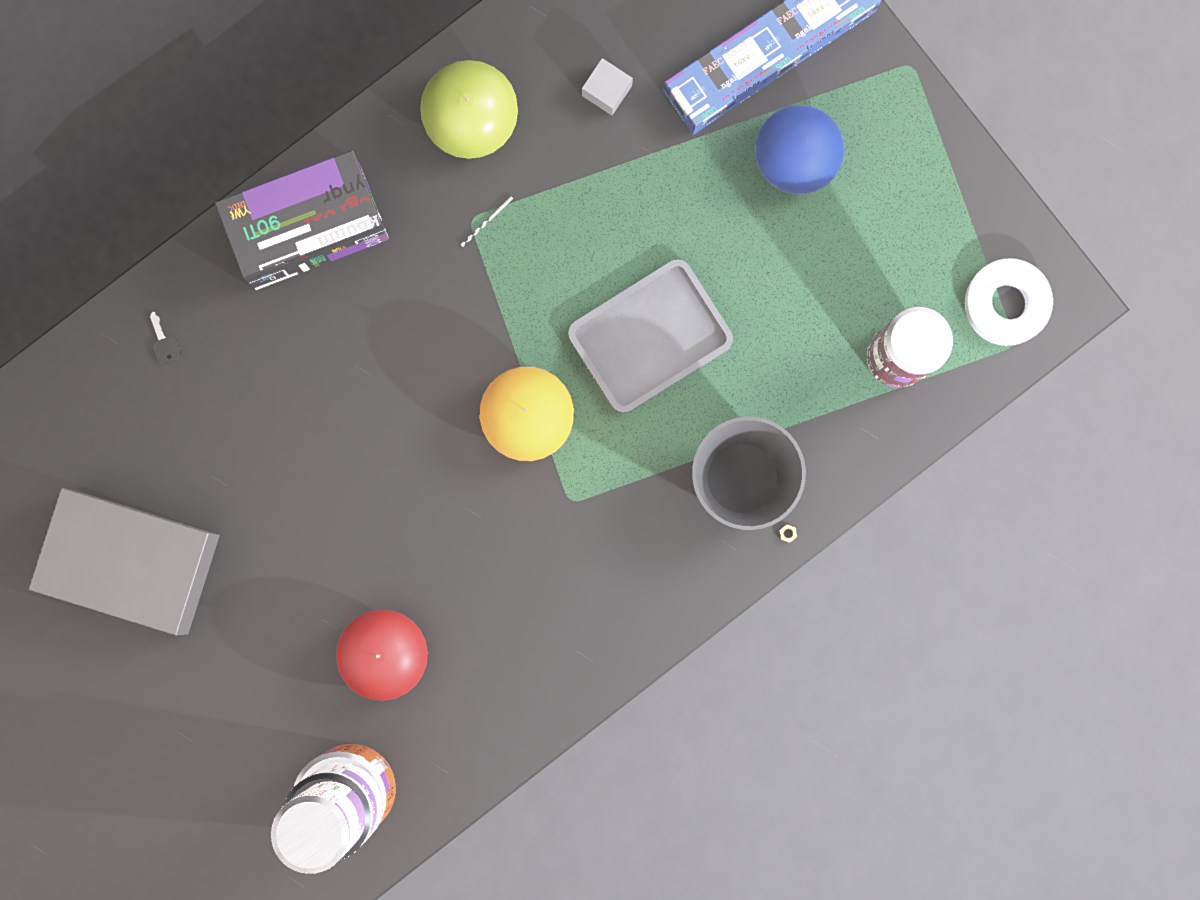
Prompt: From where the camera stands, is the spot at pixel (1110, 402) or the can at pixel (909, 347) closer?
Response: The can at pixel (909, 347)

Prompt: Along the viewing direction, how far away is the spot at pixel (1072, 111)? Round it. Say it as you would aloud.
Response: Two hundred seventy-two centimetres

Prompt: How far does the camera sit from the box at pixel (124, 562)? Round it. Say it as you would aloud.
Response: One hundred ninety-five centimetres

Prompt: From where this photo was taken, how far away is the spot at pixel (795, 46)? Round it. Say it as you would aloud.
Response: Two hundred one centimetres

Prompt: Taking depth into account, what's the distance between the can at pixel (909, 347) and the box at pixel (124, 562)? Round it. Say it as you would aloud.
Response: Sixty-five centimetres

